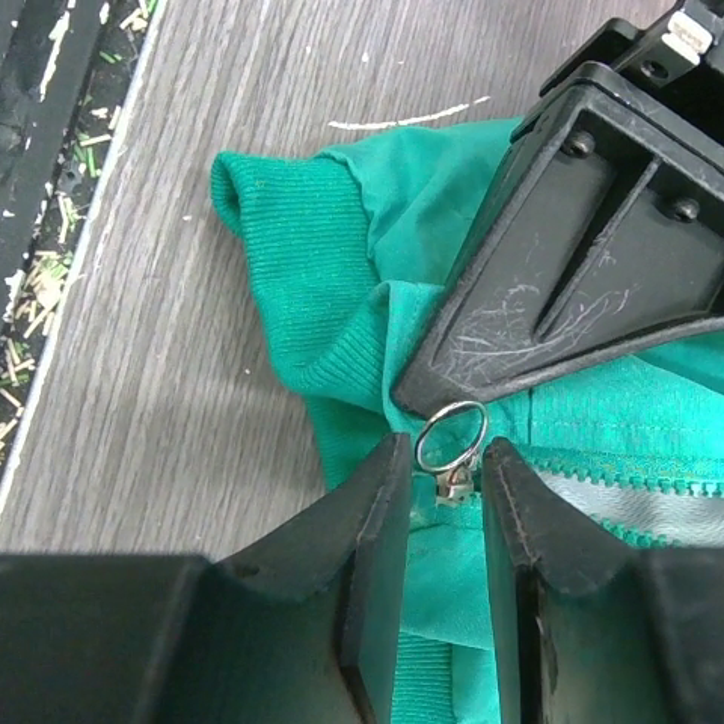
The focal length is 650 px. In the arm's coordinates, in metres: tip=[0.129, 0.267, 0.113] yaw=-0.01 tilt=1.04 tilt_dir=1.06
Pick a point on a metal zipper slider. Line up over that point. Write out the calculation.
Metal zipper slider: at (453, 474)
Going straight down, the gripper lands at: (426, 446)
Offset right in the image ≈ 0.006 m
Offset up in the image ≈ -0.007 m
Image right, in the arm's axes = (cos(yaw), sin(yaw)) = (cos(-0.01), sin(-0.01)) = (1.000, -0.010)
Image up, in the arm's axes = (-sin(yaw), cos(yaw)) = (0.010, 1.000)
Move = offset right * image right + offset up * image up = 0.006 * (1.000, -0.010) + (-0.007) * (0.010, 1.000) = (0.006, -0.007) m
New position = tip + move = (0.129, 0.267) + (0.006, -0.007) = (0.135, 0.260) m
Distance to move = sqrt(0.006^2 + (-0.007)^2) = 0.009 m
Lined up before the move (within 0.02 m)? 0.009 < 0.02, so yes
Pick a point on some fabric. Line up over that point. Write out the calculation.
Fabric: at (350, 219)
Going straight down, the gripper lands at: (426, 446)
Offset right in the image ≈ 0.009 m, ignoring height (the point only appears left of the landing spot because of the viewpoint)
Offset up in the image ≈ 0.063 m
Image right, in the arm's axes = (cos(yaw), sin(yaw)) = (cos(-0.01), sin(-0.01)) = (1.000, -0.010)
Image up, in the arm's axes = (-sin(yaw), cos(yaw)) = (0.010, 1.000)
Move = offset right * image right + offset up * image up = 0.009 * (1.000, -0.010) + 0.063 * (0.010, 1.000) = (0.010, 0.063) m
New position = tip + move = (0.129, 0.267) + (0.010, 0.063) = (0.139, 0.330) m
Distance to move = sqrt(0.010^2 + 0.063^2) = 0.064 m
Lined up before the move (within 0.02 m)? 0.064 >= 0.02, so no
